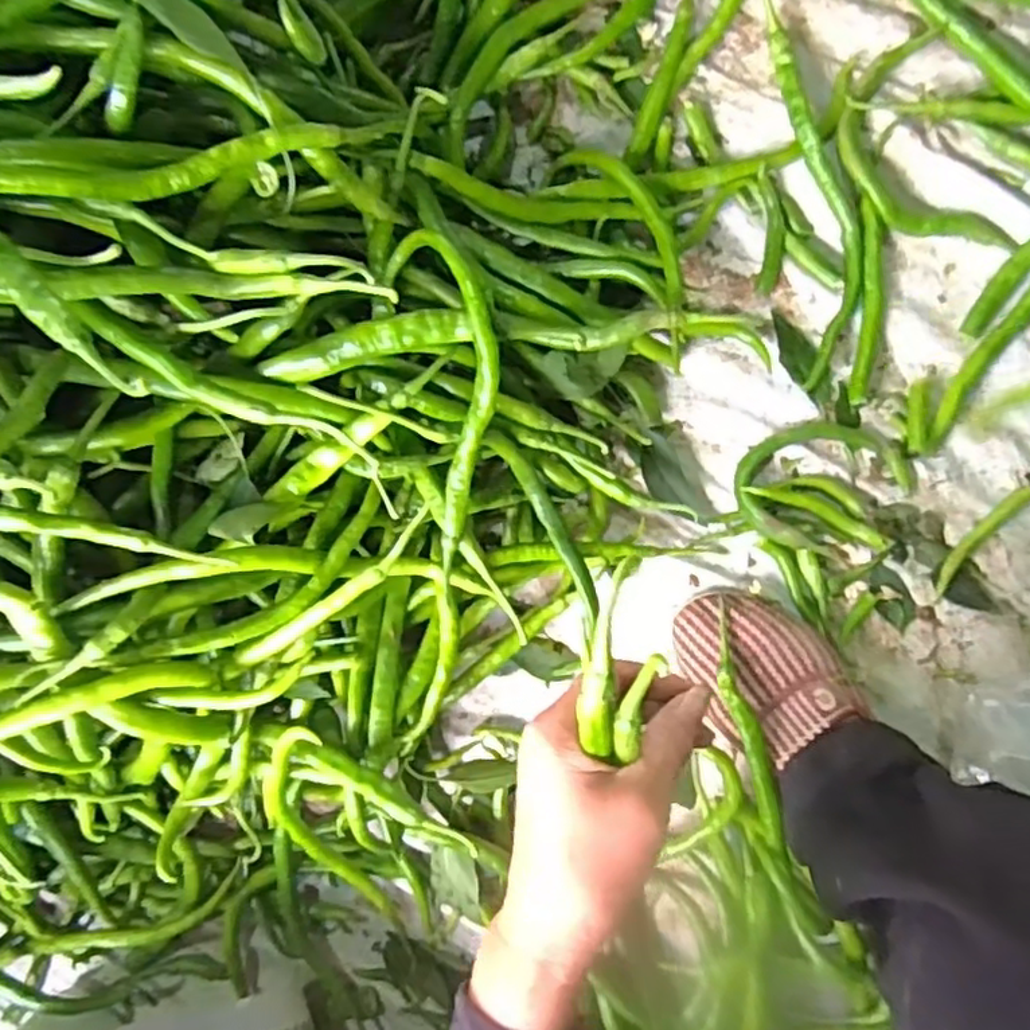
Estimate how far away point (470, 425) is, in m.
0.459
